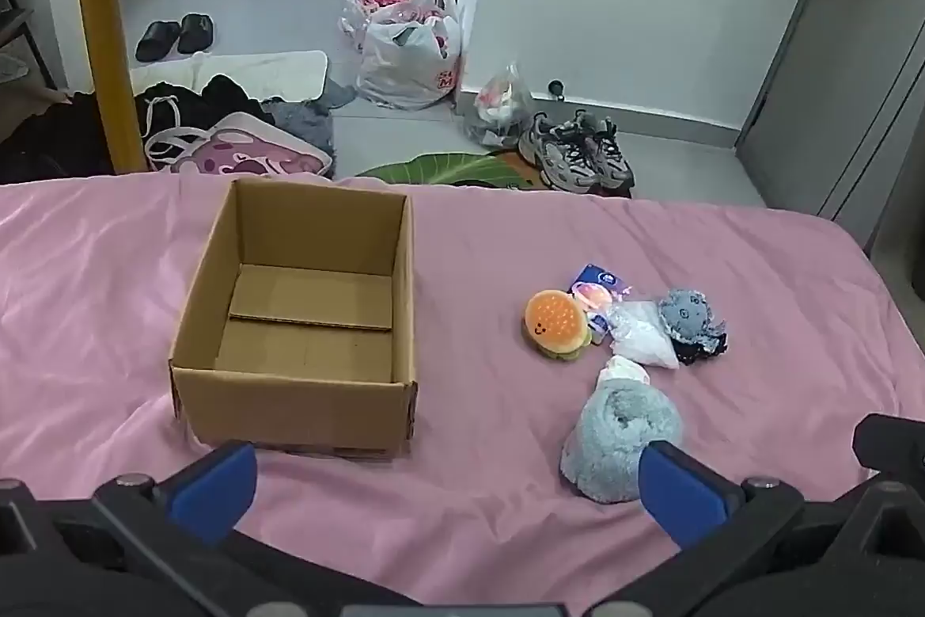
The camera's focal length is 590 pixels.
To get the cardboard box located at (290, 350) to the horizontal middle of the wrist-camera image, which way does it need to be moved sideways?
right
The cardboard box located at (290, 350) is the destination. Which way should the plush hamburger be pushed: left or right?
left
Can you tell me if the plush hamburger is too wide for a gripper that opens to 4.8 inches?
No
